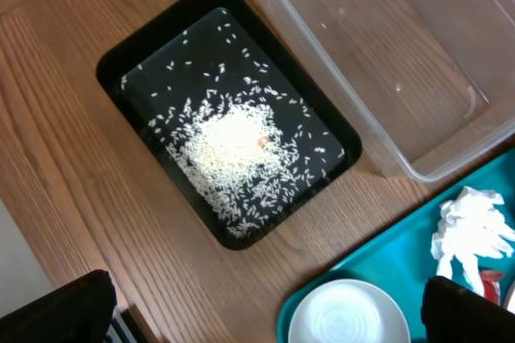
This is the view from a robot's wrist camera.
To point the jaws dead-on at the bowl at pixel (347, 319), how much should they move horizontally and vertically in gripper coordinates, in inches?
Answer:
Go 3.5 inches to the right and 9.2 inches down.
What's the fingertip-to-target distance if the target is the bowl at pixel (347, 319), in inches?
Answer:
12.2 inches, roughly.
